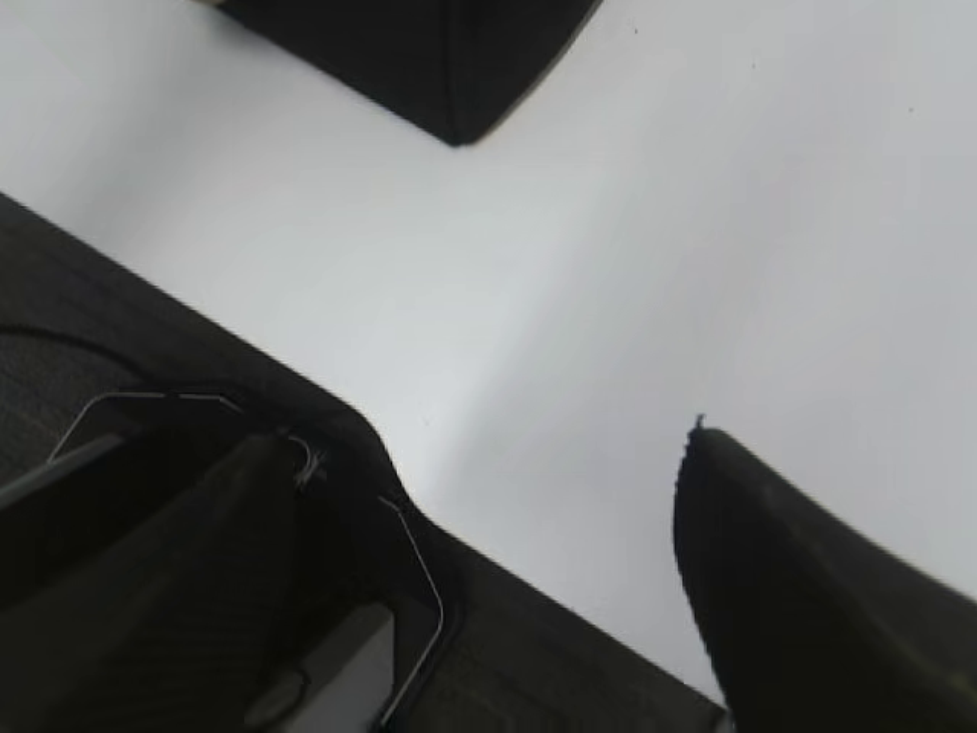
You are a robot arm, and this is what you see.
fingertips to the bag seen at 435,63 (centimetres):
21.8
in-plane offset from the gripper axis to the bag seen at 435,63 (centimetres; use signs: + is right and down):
-1.5, -5.0
